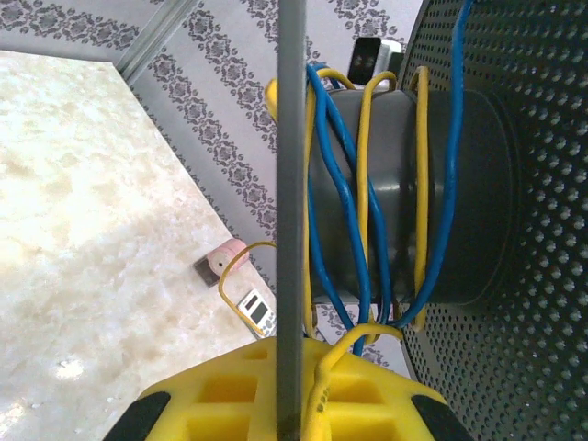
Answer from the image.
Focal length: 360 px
Looking at this photo, what's the depth of the clamped spool flange near column 292, row 184?
1. 0.089 m
2. 0.025 m
3. 0.047 m
3

Looking at this photo, what's the depth of the spot at column 390, row 360?
1. 1.223 m
2. 0.836 m
2

Looking at this photo, what's the depth of the spot at column 124, row 93?
1. 0.785 m
2. 0.460 m
3. 1.338 m
1

Looking at this photo, what's the depth of the spot at column 542, row 285?
1. 0.092 m
2. 0.159 m
1

Looking at this photo, what's the depth of the spot at column 391, row 262?
1. 0.542 m
2. 0.118 m
3. 0.196 m
4. 0.326 m
2

Looking at this photo, what's the depth of the spot at column 471, row 335?
1. 0.065 m
2. 0.120 m
3. 0.035 m
2

the depth at the spot at column 199, row 115?
1. 0.832 m
2. 0.213 m
3. 0.528 m
4. 0.335 m
1

Estimate how far from the lens the spot at column 341, row 43 is.
1. 0.459 m
2. 0.682 m
2

